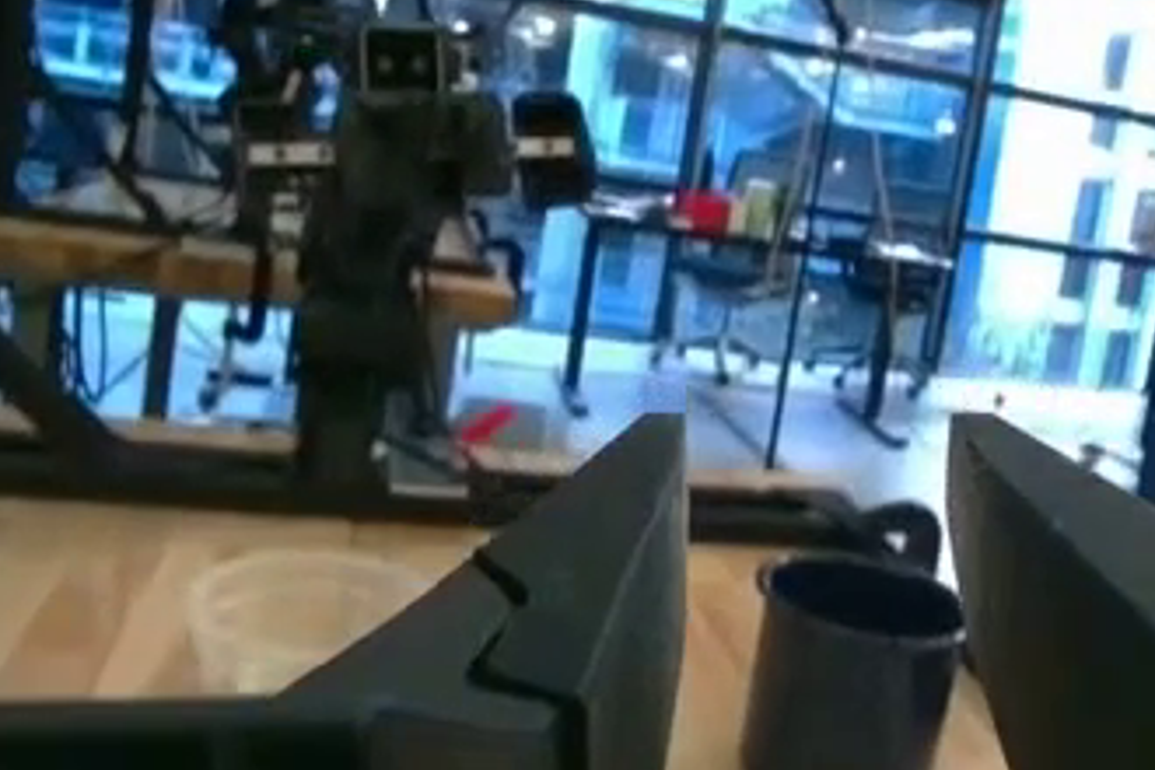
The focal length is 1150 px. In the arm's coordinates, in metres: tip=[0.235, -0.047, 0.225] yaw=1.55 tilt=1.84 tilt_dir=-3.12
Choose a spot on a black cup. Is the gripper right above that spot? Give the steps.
Black cup: pixel (817, 754)
Spot straight below the gripper: below the image
Error right in the image ≈ 0.052 m
Error up in the image ≈ 0.353 m
Image right, in the arm's axes = (cos(yaw), sin(yaw)) = (cos(1.55), sin(1.55)) = (0.021, 1.000)
Image up, in the arm's axes = (-sin(yaw), cos(yaw)) = (-1.000, 0.021)
Move = error right × image right + error up × image up = 0.052 × (0.021, 1.000) + 0.353 × (-1.000, 0.021) = (-0.352, 0.059) m
Goal = tip + move = (0.235, -0.047) + (-0.352, 0.059) = (-0.117, 0.012) m
Distance to move = √((-0.352)² + 0.059²) = 0.357 m
Lined up (within 0.02 m)? 0.357 ≥ 0.02, so no
